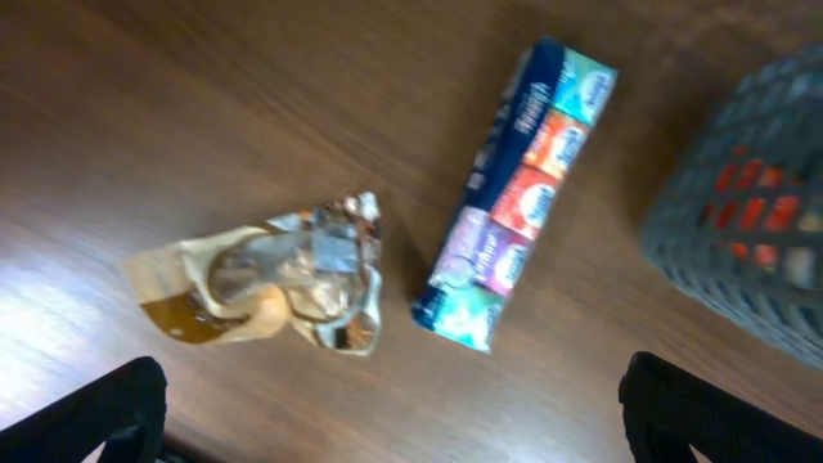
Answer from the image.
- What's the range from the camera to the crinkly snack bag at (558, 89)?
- 34.6 centimetres
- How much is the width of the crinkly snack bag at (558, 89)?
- 7.7 centimetres
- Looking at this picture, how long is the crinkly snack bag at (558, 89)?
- 26.0 centimetres
